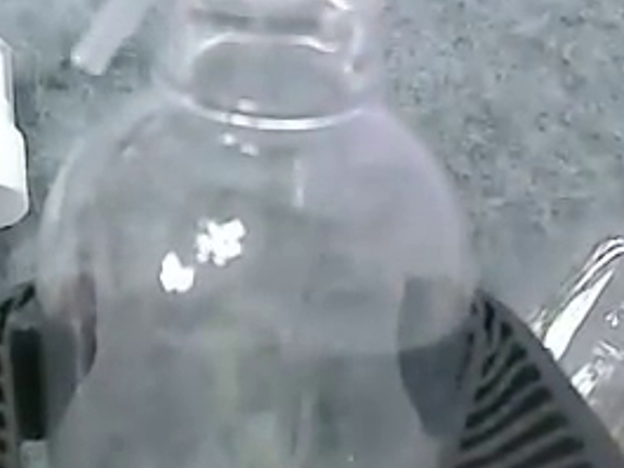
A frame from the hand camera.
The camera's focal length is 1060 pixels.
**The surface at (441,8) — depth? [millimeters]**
294 millimeters from the camera.

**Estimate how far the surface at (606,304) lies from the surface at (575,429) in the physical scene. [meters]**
Somewhere around 0.180 meters.

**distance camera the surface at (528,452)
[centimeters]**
About 10.3 centimeters.

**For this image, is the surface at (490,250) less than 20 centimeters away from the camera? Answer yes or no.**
No

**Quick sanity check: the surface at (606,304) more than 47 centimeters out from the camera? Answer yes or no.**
No

